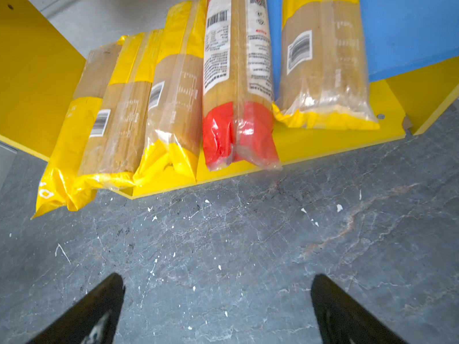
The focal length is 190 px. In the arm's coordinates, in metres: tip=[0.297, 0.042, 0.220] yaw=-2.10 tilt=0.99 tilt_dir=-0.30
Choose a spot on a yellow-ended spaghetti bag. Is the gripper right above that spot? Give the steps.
Yellow-ended spaghetti bag: at (325, 97)
Where the gripper would land: (266, 279)
Error right in the image ≈ 0.081 m
Error up in the image ≈ 0.121 m
Image right, in the arm's axes = (cos(yaw), sin(yaw)) = (cos(-2.10), sin(-2.10)) = (-0.505, -0.863)
Image up, in the arm's axes = (-sin(yaw), cos(yaw)) = (0.863, -0.505)
Move = error right × image right + error up × image up = 0.081 × (-0.505, -0.863) + 0.121 × (0.863, -0.505) = (0.064, -0.131) m
Goal = tip + move = (0.297, 0.042) + (0.064, -0.131) = (0.361, -0.089) m
Distance to move = √(0.064² + (-0.131)²) = 0.146 m
Lined up (within 0.02 m)? 0.146 ≥ 0.02, so no
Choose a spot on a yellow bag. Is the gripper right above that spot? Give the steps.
Yellow bag: at (55, 196)
Where the gripper would land: (266, 279)
Error right in the image ≈ -0.211 m
Error up in the image ≈ 0.082 m
Image right, in the arm's axes = (cos(yaw), sin(yaw)) = (cos(-2.10), sin(-2.10)) = (-0.505, -0.863)
Image up, in the arm's axes = (-sin(yaw), cos(yaw)) = (0.863, -0.505)
Move = error right × image right + error up × image up = -0.211 × (-0.505, -0.863) + 0.082 × (0.863, -0.505) = (0.177, 0.141) m
Goal = tip + move = (0.297, 0.042) + (0.177, 0.141) = (0.474, 0.183) m
Distance to move = √(0.177² + 0.141²) = 0.226 m
Lined up (within 0.02 m)? 0.226 ≥ 0.02, so no
